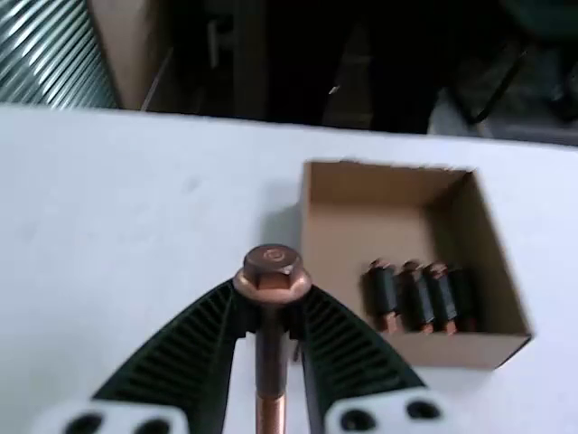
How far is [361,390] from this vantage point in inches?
3.22

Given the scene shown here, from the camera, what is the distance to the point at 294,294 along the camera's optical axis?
11.5 centimetres

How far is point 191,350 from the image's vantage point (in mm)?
94

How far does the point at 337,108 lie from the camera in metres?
1.743

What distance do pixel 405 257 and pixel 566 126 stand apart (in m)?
1.893

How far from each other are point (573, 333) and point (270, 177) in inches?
11.96

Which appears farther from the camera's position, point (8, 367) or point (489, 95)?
point (489, 95)

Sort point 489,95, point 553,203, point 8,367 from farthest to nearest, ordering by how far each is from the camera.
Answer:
1. point 489,95
2. point 553,203
3. point 8,367

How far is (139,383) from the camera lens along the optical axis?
84mm

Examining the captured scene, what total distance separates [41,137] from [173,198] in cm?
18.5

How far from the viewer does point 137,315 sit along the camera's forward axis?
31.9 centimetres

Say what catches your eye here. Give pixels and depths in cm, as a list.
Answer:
- copper bolt (271, 280): 11.5 cm
- cardboard box (343, 195): 40.6 cm

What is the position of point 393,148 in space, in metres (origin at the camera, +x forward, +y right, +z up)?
(0.483, 0.123, 0.080)

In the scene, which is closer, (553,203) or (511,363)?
(511,363)

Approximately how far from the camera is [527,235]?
40.0 cm

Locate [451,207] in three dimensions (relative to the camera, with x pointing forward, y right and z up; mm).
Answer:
(406, 161, 9)

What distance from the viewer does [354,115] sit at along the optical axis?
5.652 feet

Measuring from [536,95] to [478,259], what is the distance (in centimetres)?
204.7
